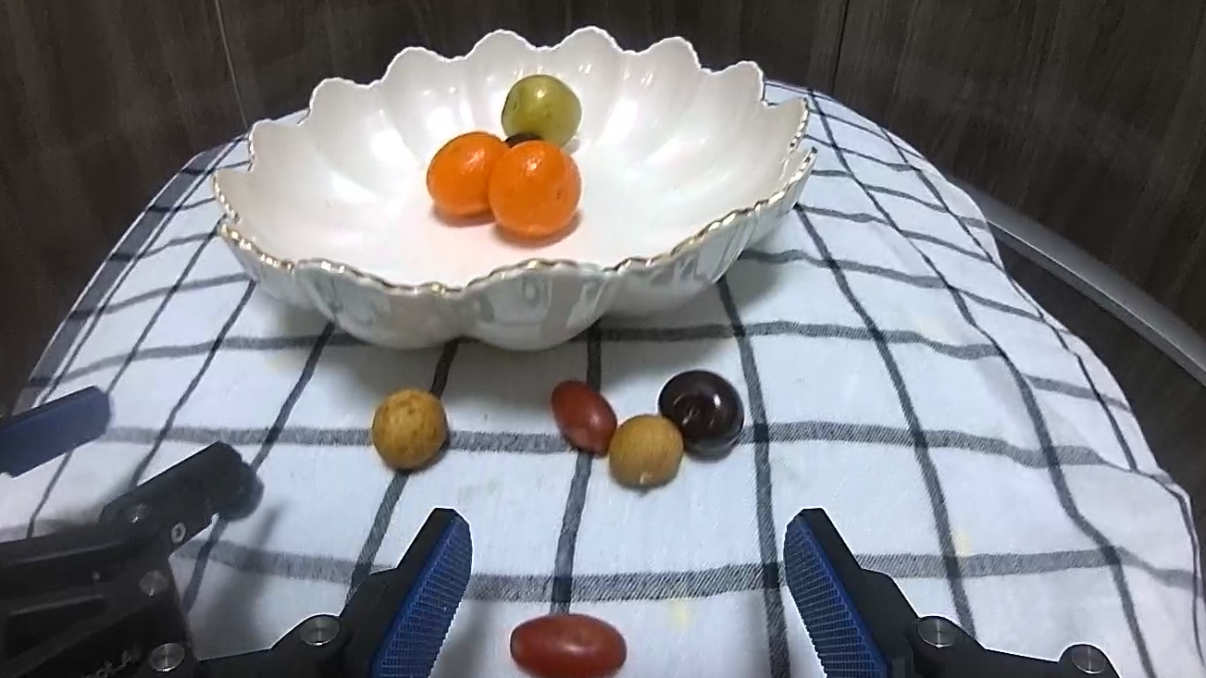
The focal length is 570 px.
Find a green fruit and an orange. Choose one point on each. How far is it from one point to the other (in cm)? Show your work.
Green fruit: pixel (539, 106), depth ≈ 30.1 cm
Orange: pixel (534, 181), depth ≈ 24.2 cm
Difference across the image ≈ 6.7 cm
Depth difference = 30.1 - 24.2 = 5.9 cm
Distance = √(difference across the image² + depth difference²) = √(6.7² + 5.9²) = 8.9 cm
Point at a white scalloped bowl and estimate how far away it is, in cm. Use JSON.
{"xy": [683, 156], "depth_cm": 31.3}
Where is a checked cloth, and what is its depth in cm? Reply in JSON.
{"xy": [971, 449], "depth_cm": 18.5}
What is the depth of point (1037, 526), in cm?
15.8
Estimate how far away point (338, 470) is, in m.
0.180
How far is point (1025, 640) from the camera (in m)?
0.129
